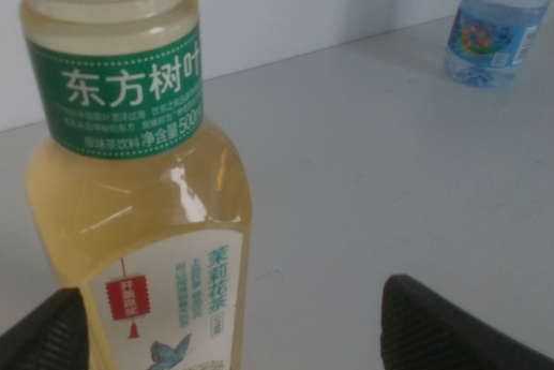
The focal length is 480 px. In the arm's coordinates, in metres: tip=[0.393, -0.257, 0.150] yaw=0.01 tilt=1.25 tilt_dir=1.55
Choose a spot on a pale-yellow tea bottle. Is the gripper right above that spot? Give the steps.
Pale-yellow tea bottle: at (139, 193)
Spot straight below the gripper: below the picture
Offset right in the picture ≈ -0.028 m
Offset up in the picture ≈ 0.039 m
Picture right, in the arm's axes = (cos(yaw), sin(yaw)) = (cos(0.01), sin(0.01)) = (1.000, 0.010)
Picture up, in the arm's axes = (-sin(yaw), cos(yaw)) = (-0.010, 1.000)
Move = offset right × picture right + offset up × picture up = -0.028 × (1.000, 0.010) + 0.039 × (-0.010, 1.000) = (-0.028, 0.039) m
Target = tip + move = (0.393, -0.257) + (-0.028, 0.039) = (0.365, -0.218) m
Length of the move = √((-0.028)² + 0.039²) = 0.048 m
Lined up (within 0.02 m)? 0.048 ≥ 0.02, so no
